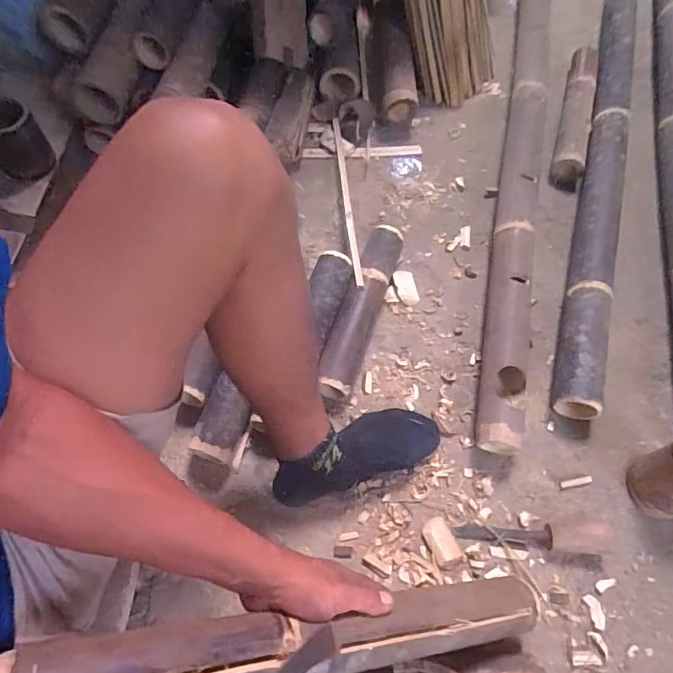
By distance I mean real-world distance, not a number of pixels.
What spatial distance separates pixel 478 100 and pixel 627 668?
106.7cm

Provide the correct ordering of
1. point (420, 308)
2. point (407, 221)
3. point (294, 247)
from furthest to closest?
point (407, 221), point (420, 308), point (294, 247)

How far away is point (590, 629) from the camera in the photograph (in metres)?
0.579

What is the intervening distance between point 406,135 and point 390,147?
4.1 cm

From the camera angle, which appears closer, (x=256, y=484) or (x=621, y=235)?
(x=256, y=484)

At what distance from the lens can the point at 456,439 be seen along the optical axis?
686 millimetres

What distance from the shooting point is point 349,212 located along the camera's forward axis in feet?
2.692

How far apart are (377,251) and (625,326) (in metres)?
0.435

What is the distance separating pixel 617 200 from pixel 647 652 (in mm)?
705

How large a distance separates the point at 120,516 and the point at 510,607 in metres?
0.436

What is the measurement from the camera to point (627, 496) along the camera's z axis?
662 mm

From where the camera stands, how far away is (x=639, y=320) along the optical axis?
0.792m

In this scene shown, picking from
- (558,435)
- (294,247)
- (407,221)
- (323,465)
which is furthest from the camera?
(407,221)

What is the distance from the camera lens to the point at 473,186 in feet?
3.086

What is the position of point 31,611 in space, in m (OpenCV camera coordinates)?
(-0.229, 0.207, 0.350)

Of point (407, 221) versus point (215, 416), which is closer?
point (215, 416)

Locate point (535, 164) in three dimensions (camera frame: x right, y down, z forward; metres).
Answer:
(0.375, -0.321, 0.894)

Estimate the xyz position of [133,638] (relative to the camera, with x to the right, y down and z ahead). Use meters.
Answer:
(-0.150, 0.223, 0.341)

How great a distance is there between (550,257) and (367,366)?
40.0 cm

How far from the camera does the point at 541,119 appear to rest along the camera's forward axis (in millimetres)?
940

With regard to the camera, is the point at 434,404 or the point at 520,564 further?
the point at 434,404

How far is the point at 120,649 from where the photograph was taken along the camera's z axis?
331mm

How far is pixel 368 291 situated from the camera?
2.423ft
